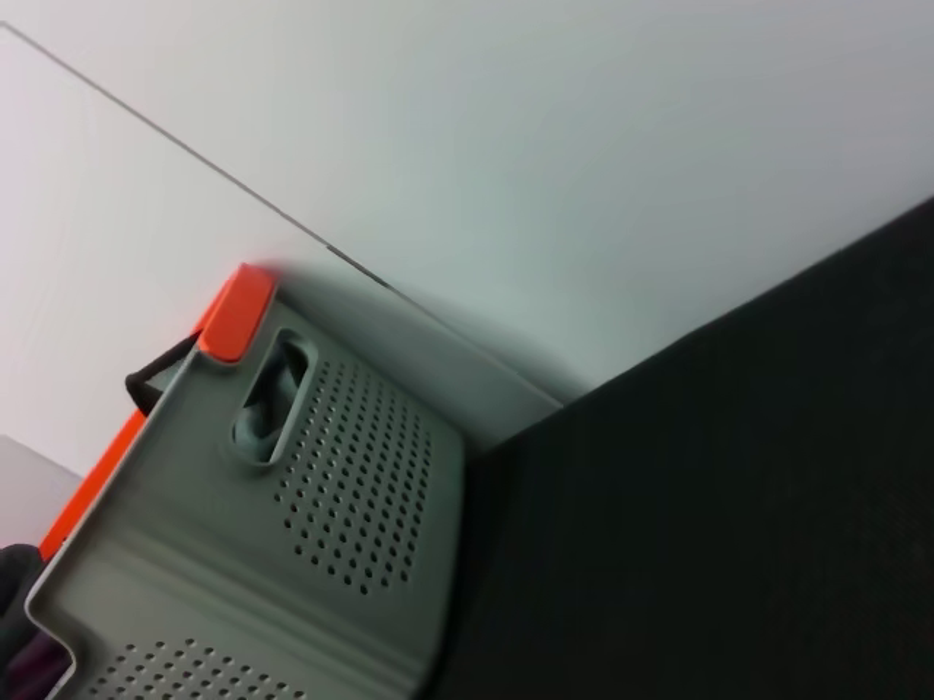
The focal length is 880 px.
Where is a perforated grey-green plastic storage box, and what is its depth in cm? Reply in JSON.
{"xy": [225, 572], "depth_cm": 41.5}
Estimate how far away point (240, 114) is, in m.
0.48
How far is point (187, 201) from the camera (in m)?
0.54
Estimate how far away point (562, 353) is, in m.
0.55
